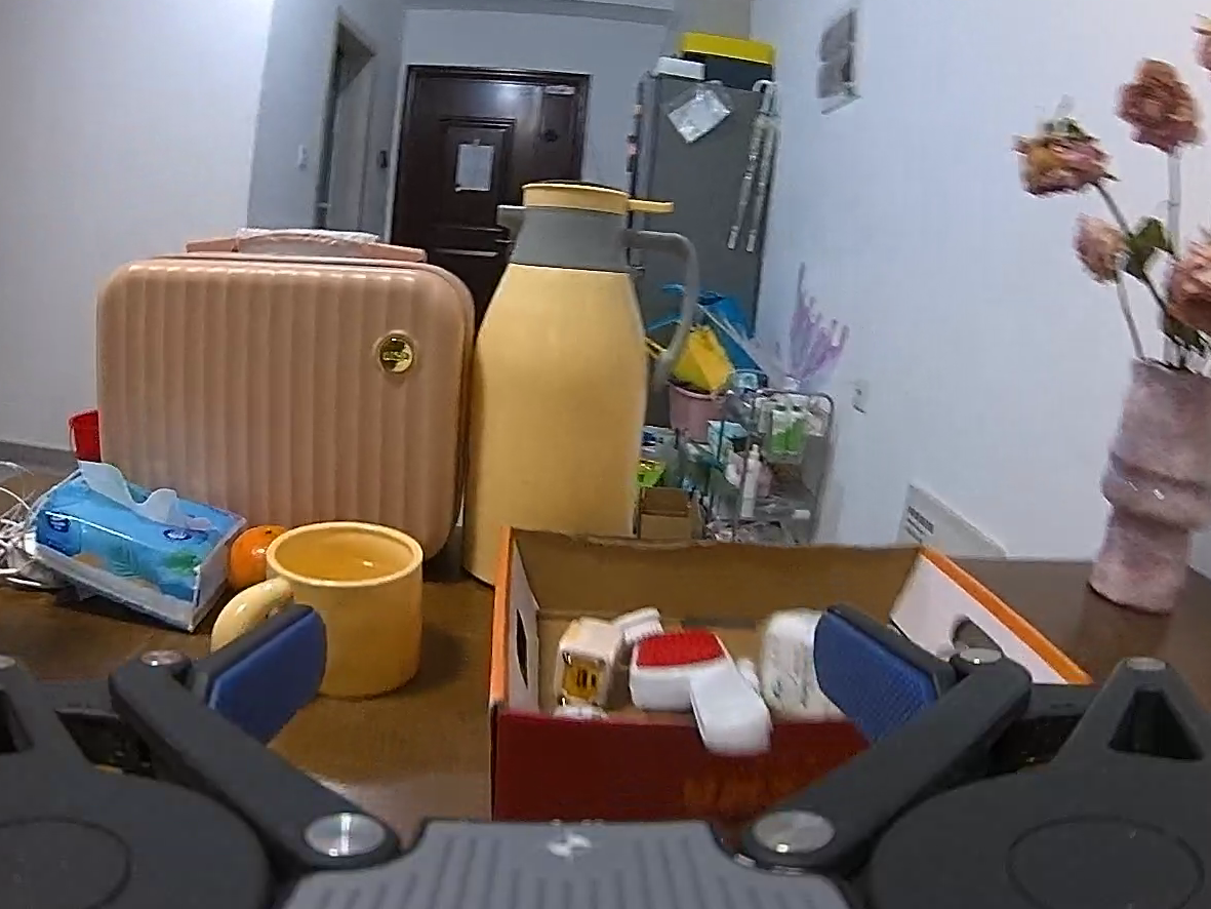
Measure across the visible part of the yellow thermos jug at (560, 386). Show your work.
Physical size ~ 13.5 cm
Opposite edges: (474, 372), (646, 400)
Size in pixels = sqrt((646 - 474)**2 + (400 - 372)**2) = 174 px
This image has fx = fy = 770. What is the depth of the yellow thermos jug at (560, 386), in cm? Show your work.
Depth = focal length * physical size / size in pixels = 770 * 13.5 / 174 = 59.7 cm
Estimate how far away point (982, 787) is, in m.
0.061
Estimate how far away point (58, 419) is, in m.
2.689
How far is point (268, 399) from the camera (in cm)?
54.5
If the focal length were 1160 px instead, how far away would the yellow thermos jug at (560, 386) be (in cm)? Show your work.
Depth = focal length * physical size / size in pixels = 1160 * 13.5 / 174 = 90.0 cm
